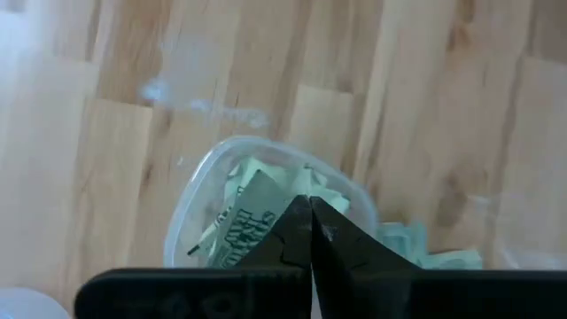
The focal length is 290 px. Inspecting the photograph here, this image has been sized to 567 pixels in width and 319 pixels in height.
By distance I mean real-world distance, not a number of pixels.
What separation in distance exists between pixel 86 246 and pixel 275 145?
13.7cm

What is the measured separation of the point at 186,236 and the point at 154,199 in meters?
0.031

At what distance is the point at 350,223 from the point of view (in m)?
0.083

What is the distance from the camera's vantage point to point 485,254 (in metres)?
0.181

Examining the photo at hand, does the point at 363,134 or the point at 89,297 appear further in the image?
the point at 363,134

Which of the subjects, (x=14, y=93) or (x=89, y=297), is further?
(x=14, y=93)

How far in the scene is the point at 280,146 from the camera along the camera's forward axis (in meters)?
0.181

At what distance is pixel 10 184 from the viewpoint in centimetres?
18.2

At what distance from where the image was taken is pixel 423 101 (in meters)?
0.181

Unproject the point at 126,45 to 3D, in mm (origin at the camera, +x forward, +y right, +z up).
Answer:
(180, -101, 74)

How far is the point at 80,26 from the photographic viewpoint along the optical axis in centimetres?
18.0

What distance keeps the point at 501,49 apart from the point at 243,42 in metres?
0.164

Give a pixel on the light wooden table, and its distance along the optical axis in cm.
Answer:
[425,105], 18.1 cm

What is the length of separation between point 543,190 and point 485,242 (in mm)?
49

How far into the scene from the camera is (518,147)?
181 mm

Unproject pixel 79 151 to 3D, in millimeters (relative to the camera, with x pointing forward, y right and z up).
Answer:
(181, -132, 7)

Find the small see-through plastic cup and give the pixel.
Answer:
(199, 181)

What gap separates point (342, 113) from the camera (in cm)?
18.1
